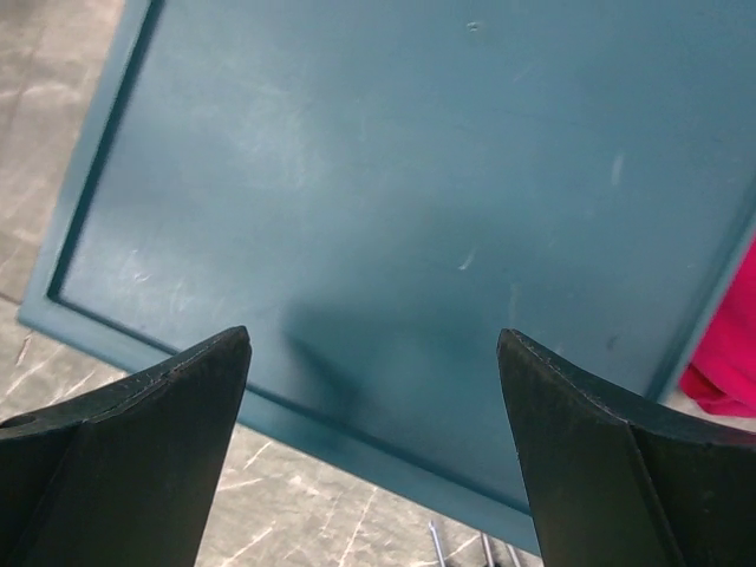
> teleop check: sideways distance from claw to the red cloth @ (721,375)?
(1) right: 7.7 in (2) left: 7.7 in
1
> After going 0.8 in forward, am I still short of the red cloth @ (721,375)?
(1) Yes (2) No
1
